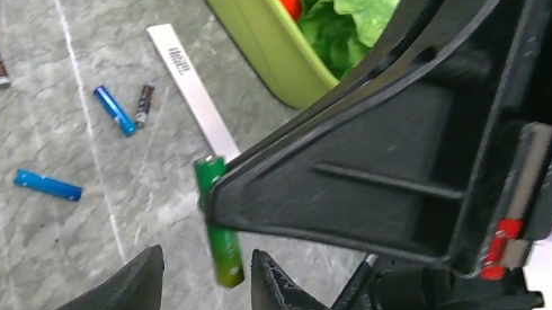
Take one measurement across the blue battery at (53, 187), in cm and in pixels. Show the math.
Actual size ≈ 4.2 cm
Edges: (16, 176), (80, 196)
Size in the image = √((80 − 16)² + (196 − 176)²) = 67 px
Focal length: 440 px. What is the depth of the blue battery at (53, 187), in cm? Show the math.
Distance = focal length × actual size ÷ size in the image = 440 × 4.2 ÷ 67 = 27.6 cm
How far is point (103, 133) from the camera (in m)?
0.338
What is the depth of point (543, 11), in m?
0.123
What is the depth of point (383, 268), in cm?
49.5
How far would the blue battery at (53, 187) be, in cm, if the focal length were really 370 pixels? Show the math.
Distance = focal length × actual size ÷ size in the image = 370 × 4.2 ÷ 67 = 23.2 cm
